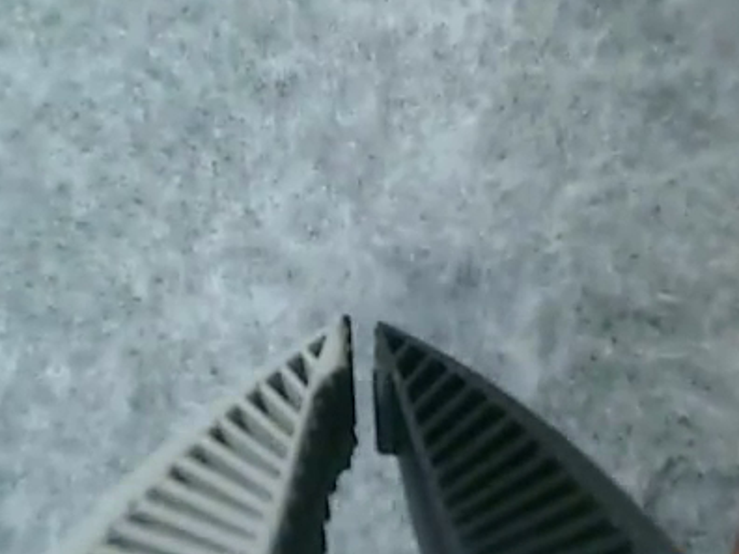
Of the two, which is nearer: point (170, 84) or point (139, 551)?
point (139, 551)

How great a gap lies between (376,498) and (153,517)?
0.205 feet

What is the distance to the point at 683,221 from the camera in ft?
0.500

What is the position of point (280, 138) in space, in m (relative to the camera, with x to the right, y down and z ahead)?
(-0.016, -0.025, 0.153)

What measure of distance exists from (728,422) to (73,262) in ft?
0.395

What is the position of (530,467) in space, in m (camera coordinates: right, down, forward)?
(0.018, 0.022, 0.095)

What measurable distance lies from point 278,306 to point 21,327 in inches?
1.76

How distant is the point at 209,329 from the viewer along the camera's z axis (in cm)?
15.1

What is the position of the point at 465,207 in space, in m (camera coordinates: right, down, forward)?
(0.017, -0.012, 0.151)

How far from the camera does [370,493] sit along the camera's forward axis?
0.148 metres

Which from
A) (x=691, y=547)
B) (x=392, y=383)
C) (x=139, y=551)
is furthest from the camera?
(x=691, y=547)

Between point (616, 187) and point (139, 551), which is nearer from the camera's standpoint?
point (139, 551)

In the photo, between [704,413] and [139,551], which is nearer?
[139,551]

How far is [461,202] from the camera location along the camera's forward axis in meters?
0.151

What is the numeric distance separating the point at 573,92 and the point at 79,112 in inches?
3.56

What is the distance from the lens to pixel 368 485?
0.487 ft

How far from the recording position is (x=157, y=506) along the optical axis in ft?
0.308

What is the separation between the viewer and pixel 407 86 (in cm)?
15.2

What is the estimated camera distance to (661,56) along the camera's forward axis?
0.157 meters

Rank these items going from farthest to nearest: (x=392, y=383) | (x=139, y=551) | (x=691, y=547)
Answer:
(x=691, y=547) > (x=392, y=383) > (x=139, y=551)

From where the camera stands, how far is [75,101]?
157mm

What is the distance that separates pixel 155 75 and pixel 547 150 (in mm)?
72
